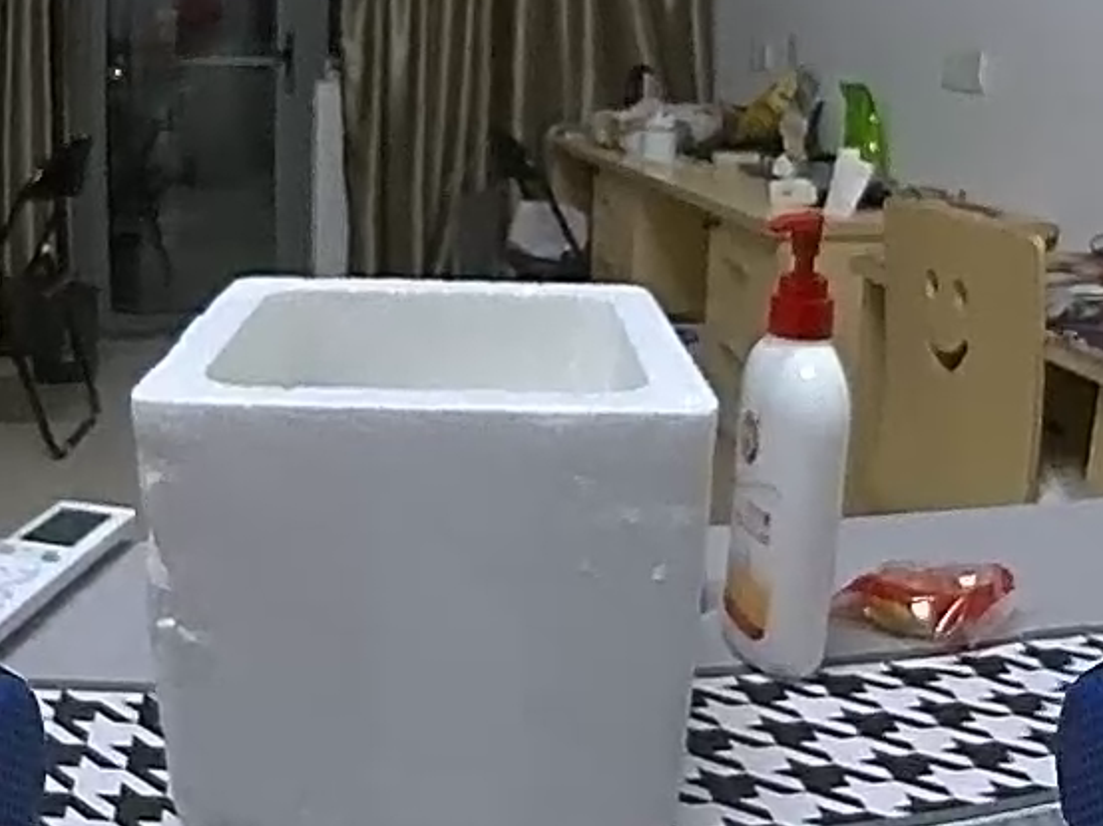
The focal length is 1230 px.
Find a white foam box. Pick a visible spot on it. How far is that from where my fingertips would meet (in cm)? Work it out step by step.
Where the fingertips would meet: at (545, 628), depth ≈ 13.1 cm
White foam box: at (421, 508), depth ≈ 35.1 cm
Forward = object depth - fingertip depth = 35.1 - 13.1 = 22.0 cm
Right of the fingertips ≈ -3.6 cm
Down from the fingertips ≈ 2.3 cm
Distance = sqrt(forward^2 + right^2 + down^2) = sqrt(22.0^2 + (-3.6)^2 + 2.3^2) = 22.4 cm
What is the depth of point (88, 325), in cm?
341.7
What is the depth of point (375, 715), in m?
0.37
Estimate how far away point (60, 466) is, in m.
2.77
